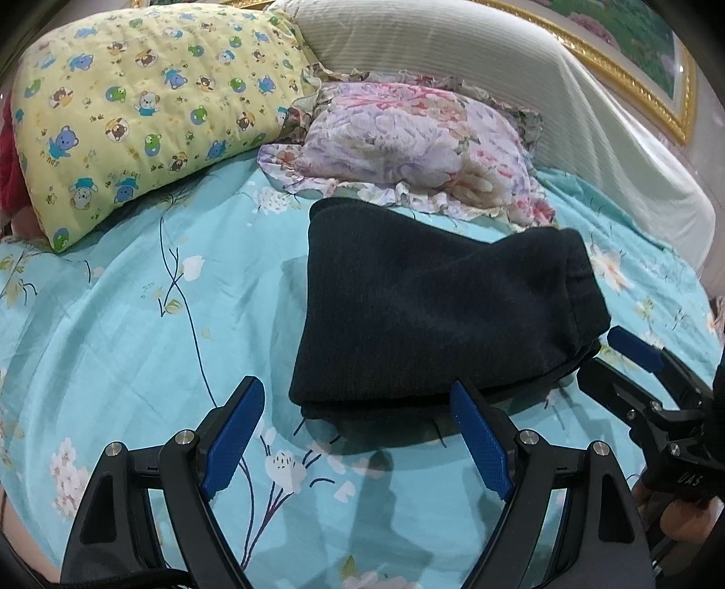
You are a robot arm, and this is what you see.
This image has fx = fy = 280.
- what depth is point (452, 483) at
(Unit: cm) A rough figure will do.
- It's 13 cm away.
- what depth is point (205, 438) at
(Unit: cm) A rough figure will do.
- It's 7 cm away.
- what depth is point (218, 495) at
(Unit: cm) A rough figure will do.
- It's 11 cm away.
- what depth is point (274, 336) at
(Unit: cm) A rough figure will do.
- It's 19 cm away.
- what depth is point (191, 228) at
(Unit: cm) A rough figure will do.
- It's 26 cm away.
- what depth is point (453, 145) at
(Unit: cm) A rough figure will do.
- It's 33 cm away.
